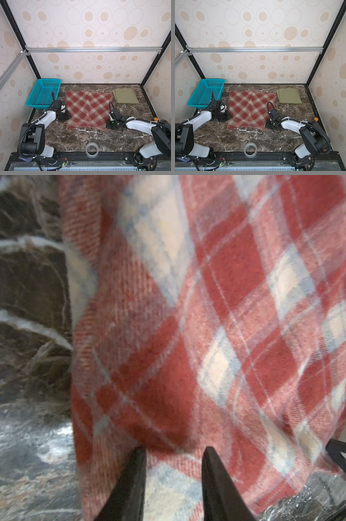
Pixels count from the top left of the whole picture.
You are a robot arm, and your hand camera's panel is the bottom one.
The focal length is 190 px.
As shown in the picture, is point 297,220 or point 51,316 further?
point 297,220

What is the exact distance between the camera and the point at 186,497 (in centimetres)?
11.2

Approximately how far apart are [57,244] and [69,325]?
3.6 cm

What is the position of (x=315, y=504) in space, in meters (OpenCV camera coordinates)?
(0.260, 0.266, 0.351)

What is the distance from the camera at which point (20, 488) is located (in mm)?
106

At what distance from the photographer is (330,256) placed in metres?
0.147

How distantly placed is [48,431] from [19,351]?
0.044 m

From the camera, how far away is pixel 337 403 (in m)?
0.242

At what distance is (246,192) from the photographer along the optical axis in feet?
0.323

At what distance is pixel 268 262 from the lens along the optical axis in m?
0.121

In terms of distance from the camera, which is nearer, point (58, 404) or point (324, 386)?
point (58, 404)

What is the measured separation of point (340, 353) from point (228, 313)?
0.177 metres

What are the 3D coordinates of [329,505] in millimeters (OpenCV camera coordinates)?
(323, 303, 396)

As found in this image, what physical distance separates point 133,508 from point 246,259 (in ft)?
0.404

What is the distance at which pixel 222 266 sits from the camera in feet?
0.347

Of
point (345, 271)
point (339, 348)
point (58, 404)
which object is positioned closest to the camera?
point (58, 404)

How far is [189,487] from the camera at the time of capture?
0.112 m
